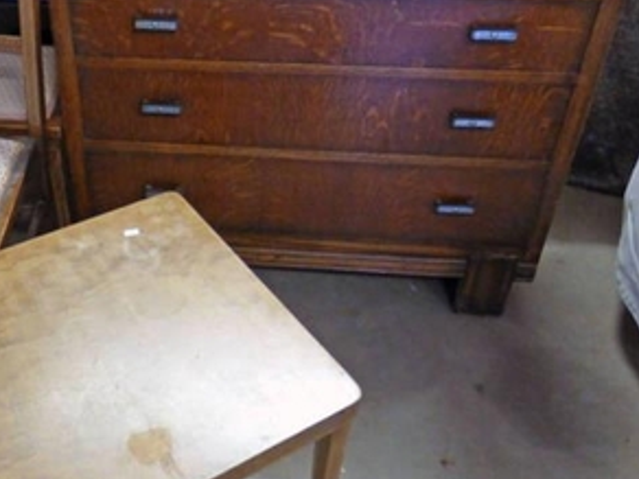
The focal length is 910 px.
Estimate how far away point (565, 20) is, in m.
1.45
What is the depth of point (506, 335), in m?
1.76
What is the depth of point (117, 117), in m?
1.64
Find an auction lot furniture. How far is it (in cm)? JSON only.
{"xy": [47, 427], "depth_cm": 108.2}
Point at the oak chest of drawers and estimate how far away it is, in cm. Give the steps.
Position in the image: (335, 68)
Opposite edges: (55, 33), (589, 99)
Size in the image = √((589 − 55)² + (99 − 33)²) = 538 px
Real size ≈ 92.3 cm
Depth = focal length × real size / size in the image = 910 × 92.3 / 538 = 156.1 cm
